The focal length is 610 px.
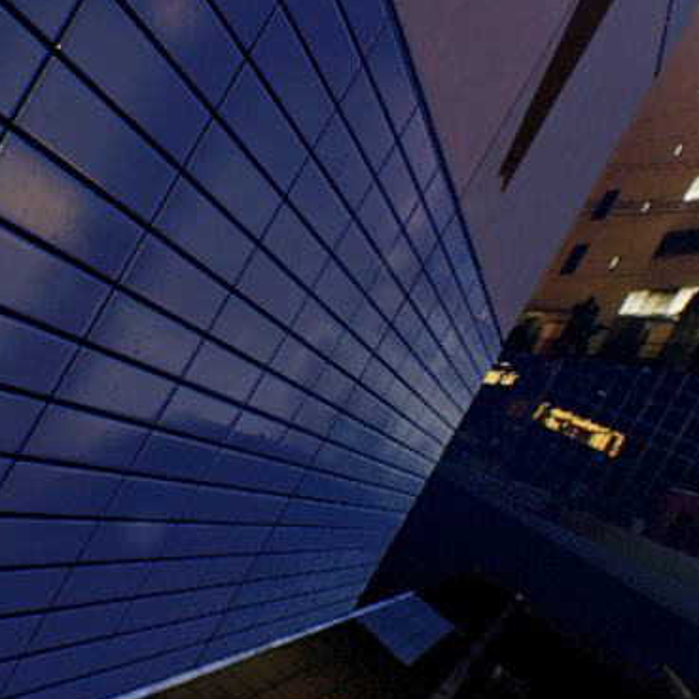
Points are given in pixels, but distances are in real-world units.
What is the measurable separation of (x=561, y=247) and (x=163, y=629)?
38.8 m

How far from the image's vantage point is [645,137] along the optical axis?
125ft

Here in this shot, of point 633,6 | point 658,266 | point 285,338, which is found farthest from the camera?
point 658,266

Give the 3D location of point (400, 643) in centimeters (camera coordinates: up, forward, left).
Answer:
(-430, 879, -71)

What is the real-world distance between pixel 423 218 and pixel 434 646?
7500mm

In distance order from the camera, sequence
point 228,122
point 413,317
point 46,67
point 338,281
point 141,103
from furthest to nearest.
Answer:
point 413,317 → point 338,281 → point 228,122 → point 141,103 → point 46,67

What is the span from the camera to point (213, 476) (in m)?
3.81

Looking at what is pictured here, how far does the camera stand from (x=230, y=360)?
3.42 metres

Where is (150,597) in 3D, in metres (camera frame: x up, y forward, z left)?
(-1.64, 3.80, 1.32)

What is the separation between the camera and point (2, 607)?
106 inches

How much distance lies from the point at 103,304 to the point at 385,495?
18.4 feet

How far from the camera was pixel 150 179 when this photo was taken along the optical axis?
2.40 meters

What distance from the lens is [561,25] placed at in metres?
5.52

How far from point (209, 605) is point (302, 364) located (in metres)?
2.11

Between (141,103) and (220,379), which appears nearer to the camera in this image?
(141,103)

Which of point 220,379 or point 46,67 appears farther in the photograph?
point 220,379

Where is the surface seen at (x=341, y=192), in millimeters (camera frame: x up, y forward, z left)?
(926, 3662, 64)

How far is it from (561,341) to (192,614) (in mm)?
31956

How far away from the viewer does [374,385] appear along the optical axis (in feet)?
18.1

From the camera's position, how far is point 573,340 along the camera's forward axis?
33068mm

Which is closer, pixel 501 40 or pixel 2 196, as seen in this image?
pixel 2 196

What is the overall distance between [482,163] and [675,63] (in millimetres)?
41827

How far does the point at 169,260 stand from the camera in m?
2.68
